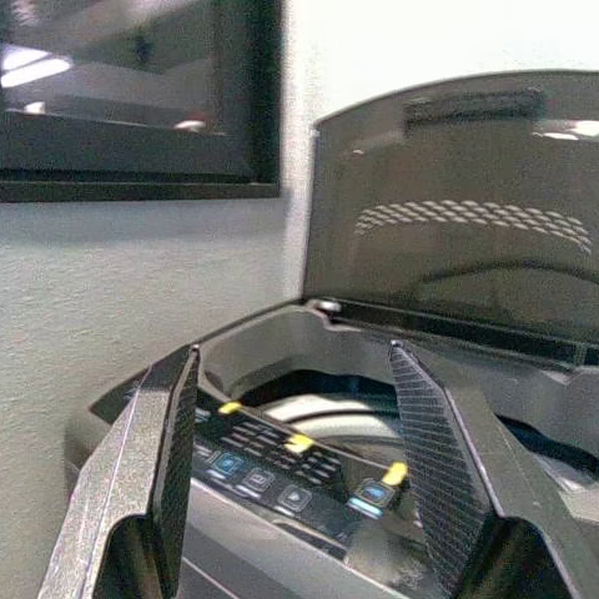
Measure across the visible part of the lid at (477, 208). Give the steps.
True size ~ 26.5 cm
Endpoints: (473, 320), (482, 78)
Apparent size = sqrt((482 - 473)**2 + (320 - 78)**2) = 242 px
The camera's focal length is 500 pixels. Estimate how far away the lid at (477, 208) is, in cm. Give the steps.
Depth = focal length * true size / apparent size = 500 * 26.5 / 242 = 54.8 cm
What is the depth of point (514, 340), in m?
0.536
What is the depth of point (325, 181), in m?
0.691
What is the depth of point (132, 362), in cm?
71.3
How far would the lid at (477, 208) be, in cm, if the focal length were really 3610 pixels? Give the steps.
Depth = focal length * true size / apparent size = 3610 * 26.5 / 242 = 395.3 cm
